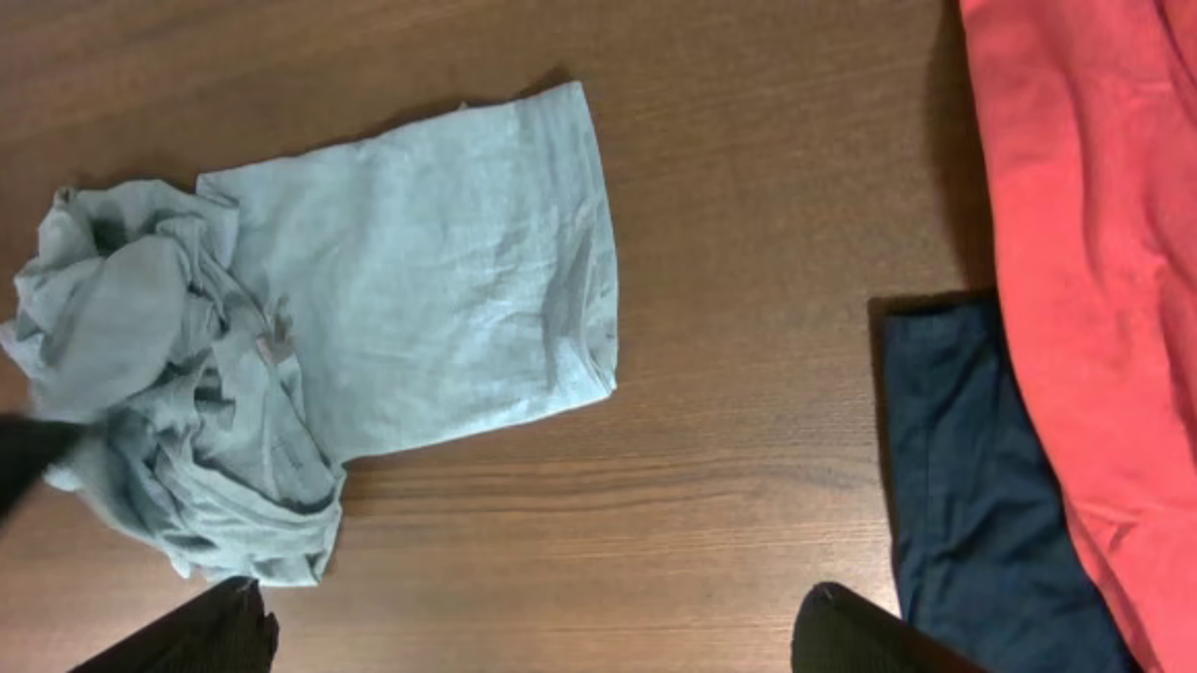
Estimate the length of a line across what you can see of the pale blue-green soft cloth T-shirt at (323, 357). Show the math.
Actual span ≈ 29.3 cm
Edge pixels: (48, 416), (615, 296)
Apparent span = sqrt((615 - 48)^2 + (416 - 296)^2) = 580 px
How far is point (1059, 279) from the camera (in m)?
0.28
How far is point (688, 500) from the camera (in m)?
0.36
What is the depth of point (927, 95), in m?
0.31
